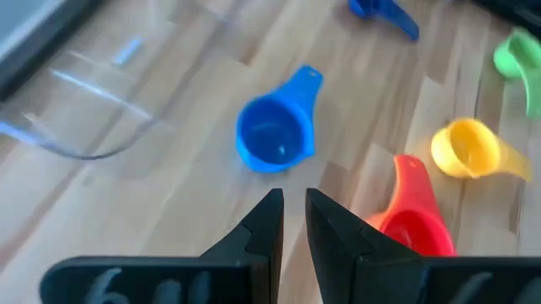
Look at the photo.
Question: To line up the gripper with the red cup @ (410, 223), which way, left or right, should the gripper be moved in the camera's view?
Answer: Right

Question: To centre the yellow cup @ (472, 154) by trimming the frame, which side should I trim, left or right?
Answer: Left

